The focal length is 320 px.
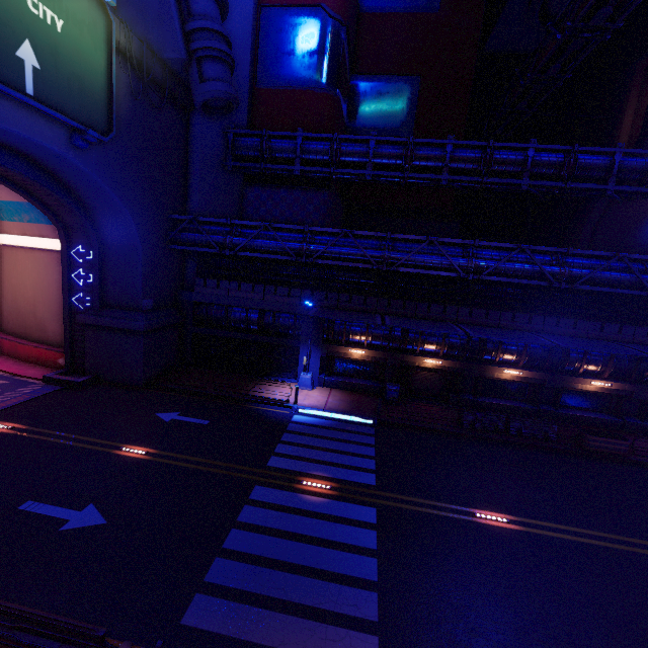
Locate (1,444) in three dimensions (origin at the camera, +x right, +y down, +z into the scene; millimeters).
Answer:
(-13118, 4922, 13180)

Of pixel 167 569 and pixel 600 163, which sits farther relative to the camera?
pixel 600 163

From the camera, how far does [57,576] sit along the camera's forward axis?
8.22 m

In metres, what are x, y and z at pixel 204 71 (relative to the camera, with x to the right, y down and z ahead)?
(-6.72, -14.14, 18.14)

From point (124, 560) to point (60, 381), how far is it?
14.7 metres

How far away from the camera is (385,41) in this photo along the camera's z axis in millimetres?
29438

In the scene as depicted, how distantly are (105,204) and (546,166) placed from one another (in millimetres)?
26435

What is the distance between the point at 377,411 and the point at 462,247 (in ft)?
37.1

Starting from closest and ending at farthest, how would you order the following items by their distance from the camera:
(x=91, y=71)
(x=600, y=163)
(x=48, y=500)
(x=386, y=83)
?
(x=48, y=500) < (x=91, y=71) < (x=600, y=163) < (x=386, y=83)

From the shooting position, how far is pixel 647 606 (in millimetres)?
9023

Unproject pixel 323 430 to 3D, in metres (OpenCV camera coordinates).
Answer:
(-0.03, 5.61, 17.02)

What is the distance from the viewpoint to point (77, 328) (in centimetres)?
2041

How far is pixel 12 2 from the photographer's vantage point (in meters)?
10.8

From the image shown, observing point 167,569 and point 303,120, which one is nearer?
point 167,569

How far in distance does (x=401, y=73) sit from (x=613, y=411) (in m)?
32.0

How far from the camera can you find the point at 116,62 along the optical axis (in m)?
15.8

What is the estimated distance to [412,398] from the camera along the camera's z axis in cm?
2227

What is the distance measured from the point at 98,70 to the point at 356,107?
75.8ft

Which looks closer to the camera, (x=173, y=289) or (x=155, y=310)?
(x=155, y=310)

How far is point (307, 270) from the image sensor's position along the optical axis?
75.2ft

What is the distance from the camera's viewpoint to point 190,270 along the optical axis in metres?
23.7

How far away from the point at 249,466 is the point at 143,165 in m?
17.3

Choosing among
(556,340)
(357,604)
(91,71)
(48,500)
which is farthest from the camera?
(556,340)
